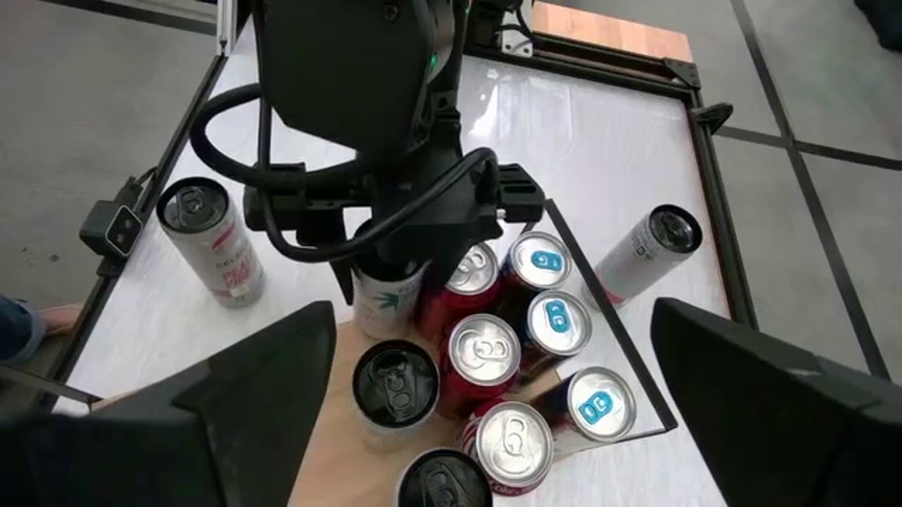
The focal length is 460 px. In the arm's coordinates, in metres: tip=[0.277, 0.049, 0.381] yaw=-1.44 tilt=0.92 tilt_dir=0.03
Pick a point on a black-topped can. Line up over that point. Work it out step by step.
Black-topped can: pixel (396, 372)
Going straight down, the gripper lands at: (422, 452)
Error right in the image ≈ -0.018 m
Error up in the image ≈ 0.046 m
Image right, in the arm's axes = (cos(yaw), sin(yaw)) = (cos(-1.44), sin(-1.44)) = (0.130, -0.991)
Image up, in the arm's axes = (-sin(yaw), cos(yaw)) = (0.991, 0.130)
Move = error right · image right + error up · image up = -0.018 · (0.130, -0.991) + 0.046 · (0.991, 0.130) = (0.043, 0.024) m
Target = tip + move = (0.277, 0.049) + (0.043, 0.024) = (0.320, 0.073) m
Distance to move = √(0.043² + 0.024²) = 0.049 m
Lined up before moving (within 0.02 m)? 0.049 ≥ 0.02, so no
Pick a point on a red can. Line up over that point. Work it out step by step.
Red can: pixel (481, 345)
Going straight down, the gripper lands at: (422, 452)
Error right in the image ≈ 0.042 m
Error up in the image ≈ 0.077 m
Image right, in the arm's axes = (cos(yaw), sin(yaw)) = (cos(-1.44), sin(-1.44)) = (0.130, -0.991)
Image up, in the arm's axes = (-sin(yaw), cos(yaw)) = (0.991, 0.130)
Move = error right · image right + error up · image up = 0.042 · (0.130, -0.991) + 0.077 · (0.991, 0.130) = (0.082, -0.032) m
Target = tip + move = (0.277, 0.049) + (0.082, -0.032) = (0.359, 0.017) m
Distance to move = √(0.082² + (-0.032)²) = 0.088 m
Lined up before moving (within 0.02 m)? 0.088 ≥ 0.02, so no
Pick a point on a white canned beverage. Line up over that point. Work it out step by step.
White canned beverage: pixel (663, 241)
Going straight down, the gripper lands at: (422, 452)
Error right in the image ≈ 0.221 m
Error up in the image ≈ 0.192 m
Image right, in the arm's axes = (cos(yaw), sin(yaw)) = (cos(-1.44), sin(-1.44)) = (0.130, -0.991)
Image up, in the arm's axes = (-sin(yaw), cos(yaw)) = (0.991, 0.130)
Move = error right · image right + error up · image up = 0.221 · (0.130, -0.991) + 0.192 · (0.991, 0.130) = (0.219, -0.194) m
Target = tip + move = (0.277, 0.049) + (0.219, -0.194) = (0.496, -0.145) m
Distance to move = √(0.219² + (-0.194)²) = 0.293 m
Lined up before moving (within 0.02 m)? 0.293 ≥ 0.02, so no
